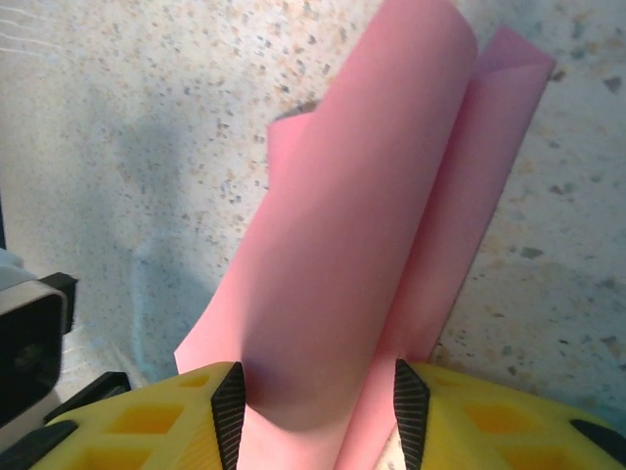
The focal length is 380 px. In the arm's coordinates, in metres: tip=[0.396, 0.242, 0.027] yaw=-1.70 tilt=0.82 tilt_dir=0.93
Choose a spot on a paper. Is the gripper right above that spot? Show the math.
Paper: pixel (307, 293)
Going straight down, the gripper lands at: (320, 381)
Offset right in the picture ≈ 0.001 m
Offset up in the picture ≈ 0.023 m
Picture right, in the arm's axes = (cos(yaw), sin(yaw)) = (cos(-1.70), sin(-1.70)) = (-0.129, -0.992)
Picture up, in the arm's axes = (-sin(yaw), cos(yaw)) = (0.992, -0.129)
Move = offset right × picture right + offset up × picture up = 0.001 × (-0.129, -0.992) + 0.023 × (0.992, -0.129) = (0.023, -0.004) m
Goal = tip + move = (0.396, 0.242) + (0.023, -0.004) = (0.419, 0.238) m
Length of the move = √(0.023² + (-0.004)²) = 0.023 m
Lined up (within 0.02 m)? 0.023 ≥ 0.02, so no
